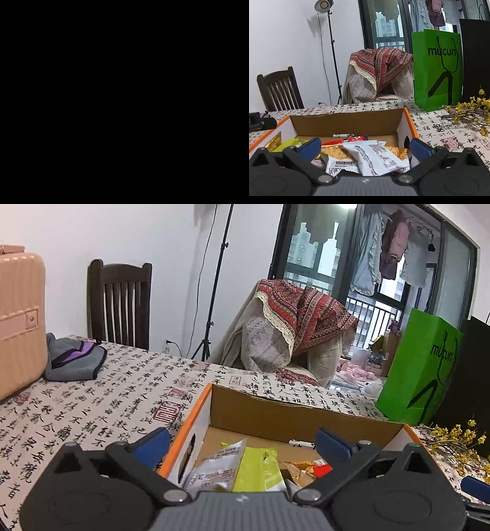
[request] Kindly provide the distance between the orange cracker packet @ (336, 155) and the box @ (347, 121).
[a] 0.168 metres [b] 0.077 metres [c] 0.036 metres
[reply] a
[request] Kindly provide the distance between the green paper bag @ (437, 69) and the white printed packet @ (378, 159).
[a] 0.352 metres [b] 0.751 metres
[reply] a
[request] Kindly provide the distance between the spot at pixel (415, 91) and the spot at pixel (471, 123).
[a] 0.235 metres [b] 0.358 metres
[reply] a
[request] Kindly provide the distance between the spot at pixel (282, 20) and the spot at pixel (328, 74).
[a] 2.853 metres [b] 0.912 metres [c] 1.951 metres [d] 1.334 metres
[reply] b
